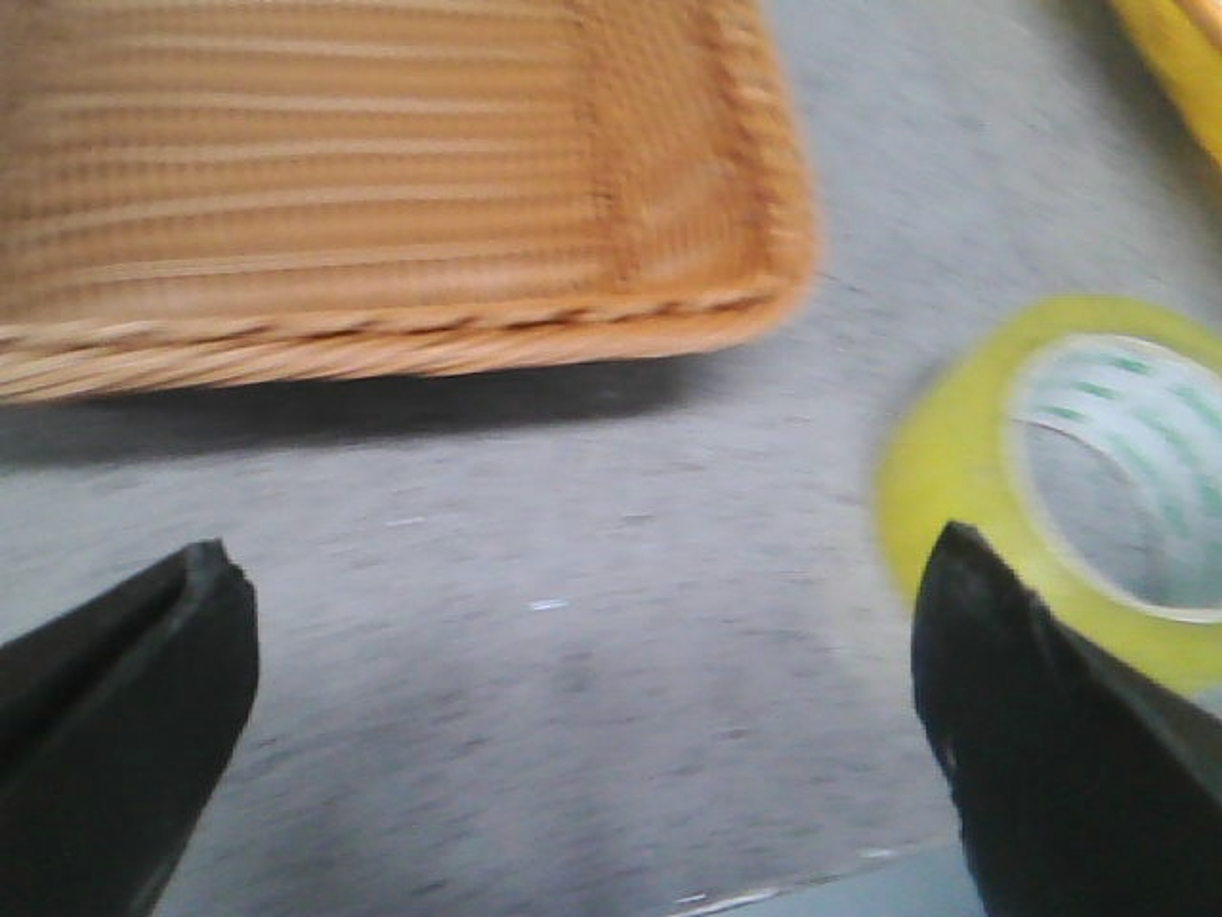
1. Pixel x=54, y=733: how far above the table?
Approximately 0.165 meters.
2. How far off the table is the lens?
Approximately 0.241 meters.
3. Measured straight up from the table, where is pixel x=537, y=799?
Approximately 0.000 meters.
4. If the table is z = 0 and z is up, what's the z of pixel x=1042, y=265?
Approximately 0.000 meters.
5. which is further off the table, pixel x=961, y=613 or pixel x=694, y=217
Pixel x=961, y=613.
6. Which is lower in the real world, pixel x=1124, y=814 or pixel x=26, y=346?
Pixel x=26, y=346.
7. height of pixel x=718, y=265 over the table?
Approximately 0.048 meters.
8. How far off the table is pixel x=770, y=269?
Approximately 0.065 meters.
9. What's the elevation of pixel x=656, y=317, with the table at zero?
Approximately 0.064 meters.
